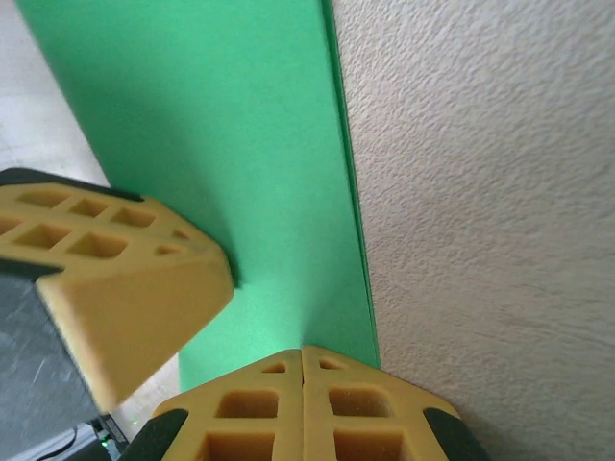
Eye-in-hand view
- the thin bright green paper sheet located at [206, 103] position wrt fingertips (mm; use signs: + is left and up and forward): 23, 60, 17
